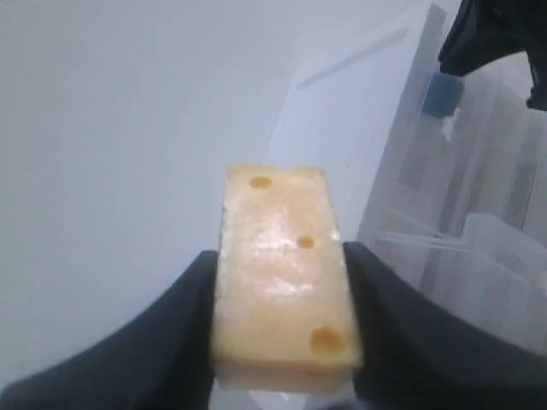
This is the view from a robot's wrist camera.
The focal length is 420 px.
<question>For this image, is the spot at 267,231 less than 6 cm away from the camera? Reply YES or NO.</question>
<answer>NO.</answer>
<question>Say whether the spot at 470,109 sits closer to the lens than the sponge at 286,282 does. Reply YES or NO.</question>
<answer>NO.</answer>
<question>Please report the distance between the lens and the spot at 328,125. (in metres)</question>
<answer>~0.422 m.</answer>
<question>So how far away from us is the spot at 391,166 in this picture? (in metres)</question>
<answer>~0.335 m.</answer>
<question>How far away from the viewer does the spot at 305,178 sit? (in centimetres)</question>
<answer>~13.4 cm.</answer>
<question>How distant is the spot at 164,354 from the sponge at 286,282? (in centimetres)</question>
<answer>~3.6 cm.</answer>
